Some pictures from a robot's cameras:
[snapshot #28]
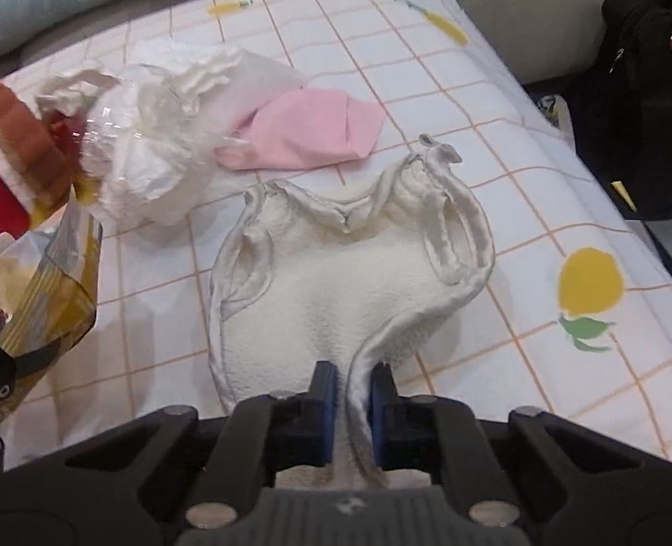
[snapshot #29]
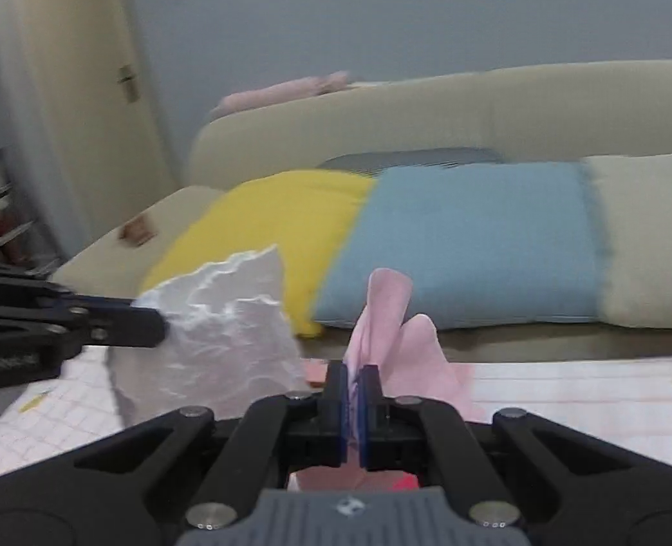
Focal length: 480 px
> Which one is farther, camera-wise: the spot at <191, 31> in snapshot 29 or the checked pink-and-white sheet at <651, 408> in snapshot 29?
The spot at <191, 31> in snapshot 29
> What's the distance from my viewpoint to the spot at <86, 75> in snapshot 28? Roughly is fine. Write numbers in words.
Twenty-seven centimetres
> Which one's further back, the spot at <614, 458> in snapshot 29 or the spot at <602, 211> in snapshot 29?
The spot at <602, 211> in snapshot 29
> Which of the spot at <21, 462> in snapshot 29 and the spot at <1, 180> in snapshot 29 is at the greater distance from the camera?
The spot at <1, 180> in snapshot 29
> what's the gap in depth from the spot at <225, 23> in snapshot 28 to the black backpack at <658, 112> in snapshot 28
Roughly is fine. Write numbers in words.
Sixteen centimetres
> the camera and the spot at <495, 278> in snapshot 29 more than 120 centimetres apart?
No
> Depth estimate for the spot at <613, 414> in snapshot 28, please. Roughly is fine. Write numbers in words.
Twenty centimetres
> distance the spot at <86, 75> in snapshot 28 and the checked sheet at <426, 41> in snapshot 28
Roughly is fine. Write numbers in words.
Twenty-seven centimetres
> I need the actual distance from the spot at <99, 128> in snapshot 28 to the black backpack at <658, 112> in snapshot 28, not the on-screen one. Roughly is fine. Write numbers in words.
Seventy-one centimetres
